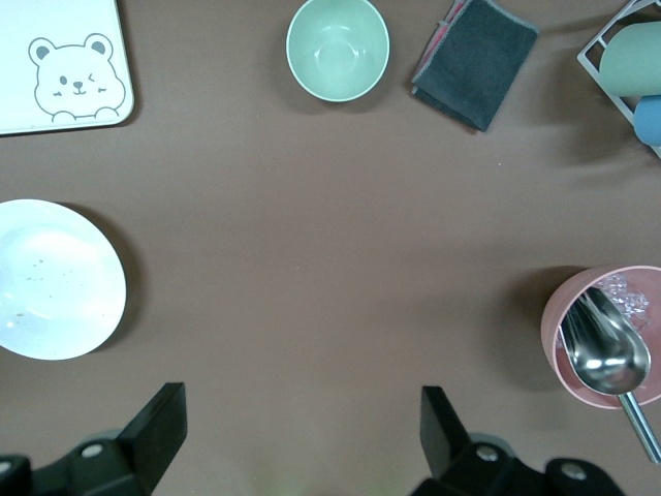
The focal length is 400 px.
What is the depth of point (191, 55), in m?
0.507
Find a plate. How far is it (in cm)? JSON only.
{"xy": [63, 283], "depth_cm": 56.1}
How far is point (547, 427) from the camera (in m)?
0.638
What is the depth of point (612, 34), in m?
0.514
